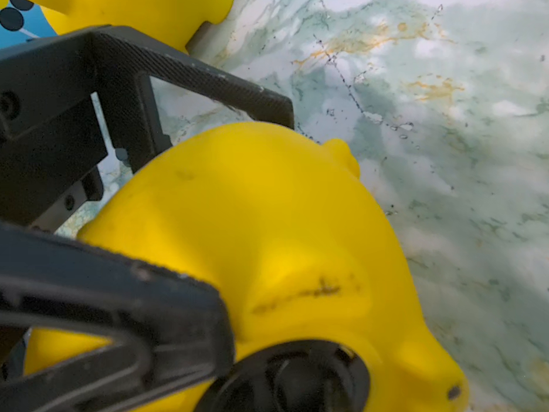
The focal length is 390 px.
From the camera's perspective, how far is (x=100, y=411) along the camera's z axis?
0.074 metres

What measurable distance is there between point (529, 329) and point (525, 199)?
0.129 ft

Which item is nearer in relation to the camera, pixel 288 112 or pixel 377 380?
pixel 377 380

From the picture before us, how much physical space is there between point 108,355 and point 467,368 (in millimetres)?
113

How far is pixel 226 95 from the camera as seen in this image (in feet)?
0.488

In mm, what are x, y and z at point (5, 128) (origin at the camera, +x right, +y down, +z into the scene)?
(-77, -21, 111)

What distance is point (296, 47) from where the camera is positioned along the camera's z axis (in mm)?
217

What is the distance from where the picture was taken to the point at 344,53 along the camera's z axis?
0.195m

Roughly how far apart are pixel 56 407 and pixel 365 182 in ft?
0.437

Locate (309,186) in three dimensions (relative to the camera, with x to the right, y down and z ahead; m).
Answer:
(0.009, -0.005, 0.094)

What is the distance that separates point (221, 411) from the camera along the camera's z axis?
8.6 cm

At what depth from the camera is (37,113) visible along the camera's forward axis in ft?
0.400

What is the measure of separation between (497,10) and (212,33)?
7.08 inches

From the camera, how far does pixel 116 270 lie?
63mm

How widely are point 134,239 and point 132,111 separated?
0.282 ft

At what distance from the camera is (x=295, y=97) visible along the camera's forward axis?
207mm

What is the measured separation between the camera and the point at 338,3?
20.7cm

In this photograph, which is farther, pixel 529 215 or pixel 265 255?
pixel 529 215

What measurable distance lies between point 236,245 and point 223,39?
21.3cm

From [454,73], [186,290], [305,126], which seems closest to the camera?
[186,290]

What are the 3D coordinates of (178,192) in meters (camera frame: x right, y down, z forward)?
(-0.022, -0.003, 0.092)

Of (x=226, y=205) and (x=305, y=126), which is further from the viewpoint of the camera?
(x=305, y=126)

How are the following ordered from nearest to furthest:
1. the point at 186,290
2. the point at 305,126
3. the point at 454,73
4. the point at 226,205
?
1. the point at 186,290
2. the point at 226,205
3. the point at 454,73
4. the point at 305,126
